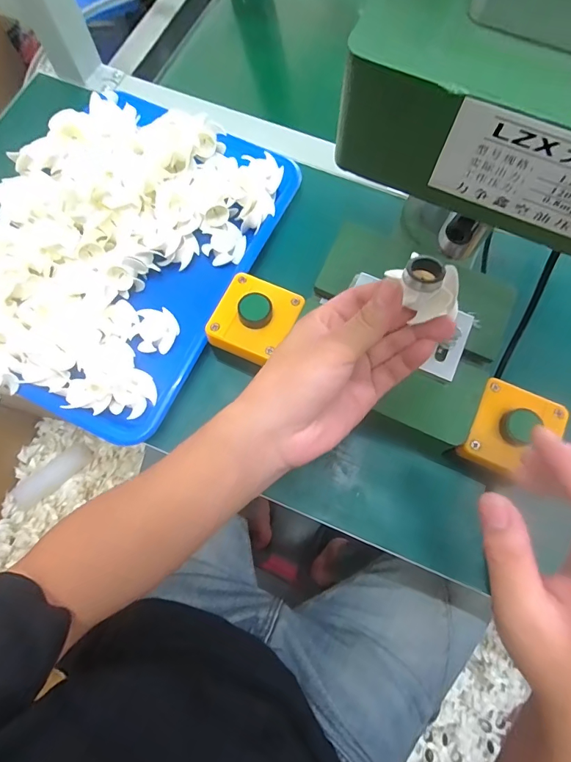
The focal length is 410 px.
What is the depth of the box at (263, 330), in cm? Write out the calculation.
Edge pixels: (270, 282), (235, 356)
Real size ≈ 7.2 cm
Size in the image = √((270 − 235)² + (356 − 282)²) = 82 px
Depth = focal length × real size / size in the image = 410 × 7.2 / 82 = 36.0 cm
